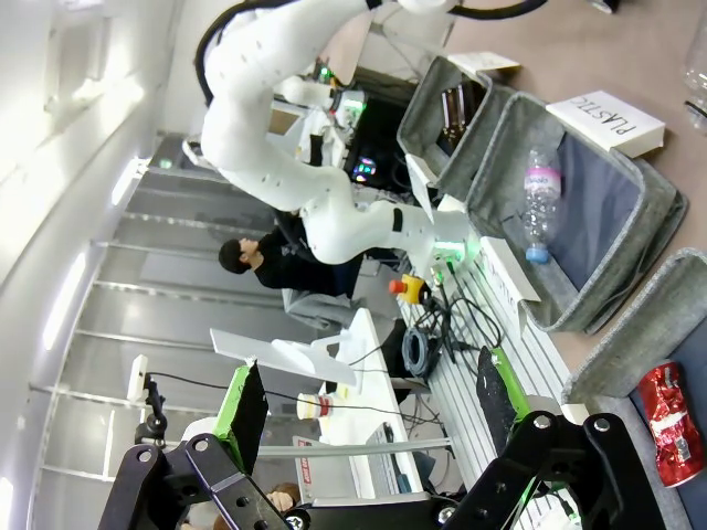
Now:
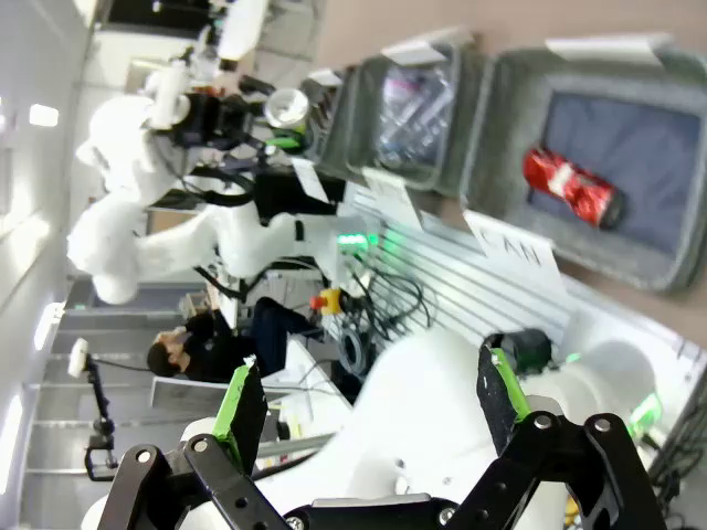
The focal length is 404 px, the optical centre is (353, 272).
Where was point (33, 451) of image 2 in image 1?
[88, 310]
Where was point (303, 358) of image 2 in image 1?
[368, 334]
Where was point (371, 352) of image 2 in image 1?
[434, 361]
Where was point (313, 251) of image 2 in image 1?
[407, 246]
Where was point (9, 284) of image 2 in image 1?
[92, 146]
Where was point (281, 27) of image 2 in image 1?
out of view
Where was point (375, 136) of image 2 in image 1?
[506, 181]
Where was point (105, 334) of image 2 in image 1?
[186, 198]
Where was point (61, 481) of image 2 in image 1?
[107, 345]
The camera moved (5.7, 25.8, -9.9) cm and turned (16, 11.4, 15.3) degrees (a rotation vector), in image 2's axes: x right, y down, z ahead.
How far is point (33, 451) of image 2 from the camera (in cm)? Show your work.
Match in image 1: (88, 310)
Lens distortion: too large to triangulate
Depth ~ 217.9 cm
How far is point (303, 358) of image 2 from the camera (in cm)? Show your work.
Match in image 1: (368, 334)
Lens distortion: small
With the camera's turn undone = (368, 334) rotated by (-16, -11.4, -15.3) degrees = (319, 462)
Parallax in y = 462 - 358 = 104 px
Pixels from centre = 462 - 272 = 190 px
Depth = (focal length * move down - pixels from centre * move ahead) / parallax = (404 * 25.8 - 190 * (-9.9)) / 104 = (10423.2 - (-1881)) / 104 = 12304.2 / 104 = 118.3 cm
